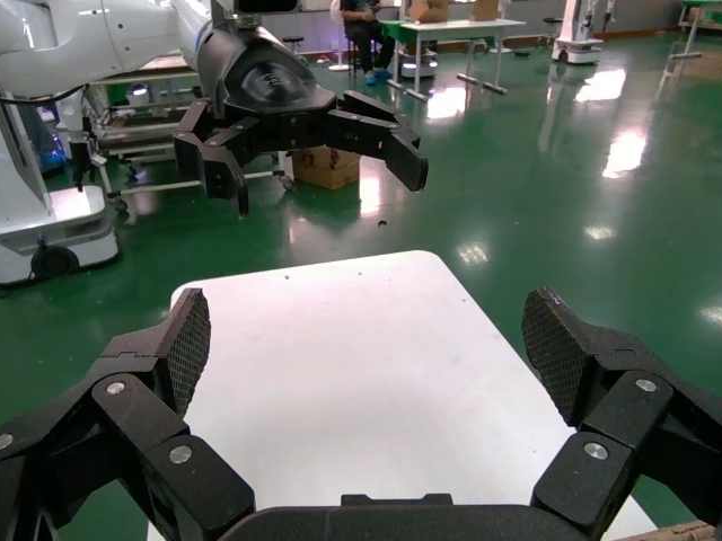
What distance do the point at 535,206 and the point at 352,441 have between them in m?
2.306

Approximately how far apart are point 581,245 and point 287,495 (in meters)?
2.111

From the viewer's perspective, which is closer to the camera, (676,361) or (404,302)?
(404,302)

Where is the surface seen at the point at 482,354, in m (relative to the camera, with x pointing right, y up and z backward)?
(0.194, -0.135, -0.803)

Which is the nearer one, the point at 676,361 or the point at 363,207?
the point at 676,361

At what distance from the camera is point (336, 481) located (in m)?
0.607

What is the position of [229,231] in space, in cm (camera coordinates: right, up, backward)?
(-67.7, 20.0, -250.2)

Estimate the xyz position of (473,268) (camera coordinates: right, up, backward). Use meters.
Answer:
(0.492, 0.007, -2.203)

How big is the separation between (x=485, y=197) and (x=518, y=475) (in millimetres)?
2319

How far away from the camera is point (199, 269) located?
2201mm

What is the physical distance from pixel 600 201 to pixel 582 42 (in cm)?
360.0

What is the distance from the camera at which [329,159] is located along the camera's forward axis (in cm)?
287.6

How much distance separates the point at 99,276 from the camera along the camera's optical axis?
2.152 m

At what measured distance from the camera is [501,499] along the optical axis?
590 millimetres

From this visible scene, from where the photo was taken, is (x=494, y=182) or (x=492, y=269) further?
(x=494, y=182)

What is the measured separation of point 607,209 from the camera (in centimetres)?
263.6

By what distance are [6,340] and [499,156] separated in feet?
9.520

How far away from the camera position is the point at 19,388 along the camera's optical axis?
62.42 inches

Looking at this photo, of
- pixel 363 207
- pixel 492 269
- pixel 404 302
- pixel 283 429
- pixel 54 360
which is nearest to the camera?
pixel 283 429

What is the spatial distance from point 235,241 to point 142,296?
0.554 m

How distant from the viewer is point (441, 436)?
2.186ft

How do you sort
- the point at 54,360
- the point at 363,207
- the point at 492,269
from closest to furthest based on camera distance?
the point at 54,360 → the point at 492,269 → the point at 363,207

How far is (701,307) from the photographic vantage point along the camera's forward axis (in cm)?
194.5
